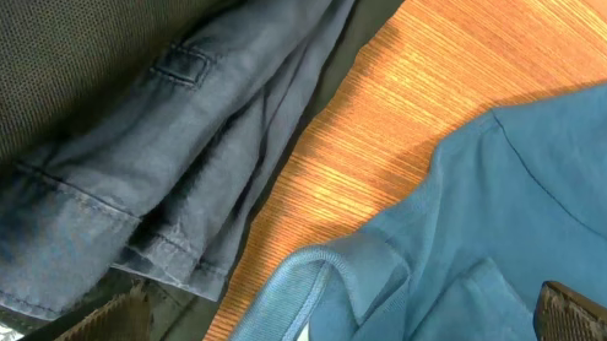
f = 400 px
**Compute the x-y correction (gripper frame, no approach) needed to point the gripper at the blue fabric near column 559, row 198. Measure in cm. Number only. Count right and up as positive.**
[16.9, -9.2]

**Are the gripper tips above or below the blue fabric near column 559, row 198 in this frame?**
below

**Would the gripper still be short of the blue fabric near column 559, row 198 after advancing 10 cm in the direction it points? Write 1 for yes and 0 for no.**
1

